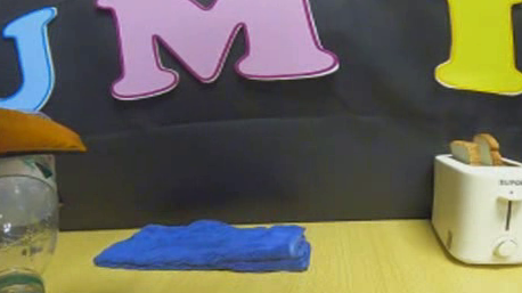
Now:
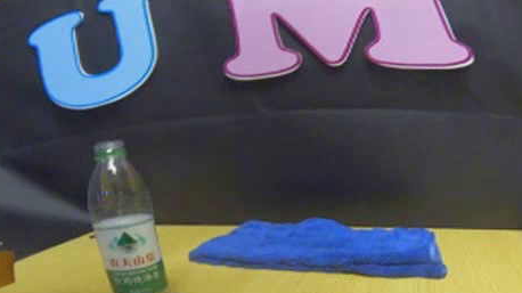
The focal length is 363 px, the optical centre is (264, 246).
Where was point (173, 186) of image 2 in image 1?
[74, 197]
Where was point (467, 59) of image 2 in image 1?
[333, 67]
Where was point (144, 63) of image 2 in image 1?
[42, 87]
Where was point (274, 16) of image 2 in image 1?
[154, 38]
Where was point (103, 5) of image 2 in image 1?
[7, 30]
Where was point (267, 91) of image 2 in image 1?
[150, 109]
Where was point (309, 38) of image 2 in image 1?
[185, 57]
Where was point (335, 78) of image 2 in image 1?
[209, 93]
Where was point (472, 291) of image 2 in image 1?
[334, 281]
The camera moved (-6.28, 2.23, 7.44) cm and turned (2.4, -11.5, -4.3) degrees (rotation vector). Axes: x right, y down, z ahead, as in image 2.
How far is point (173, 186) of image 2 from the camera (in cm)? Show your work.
In image 1: (74, 197)
Lens distortion: too large to triangulate
Depth ≈ 65.2 cm
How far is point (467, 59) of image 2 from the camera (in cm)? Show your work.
In image 1: (333, 67)
Lens distortion: too large to triangulate
Depth ≈ 40.7 cm
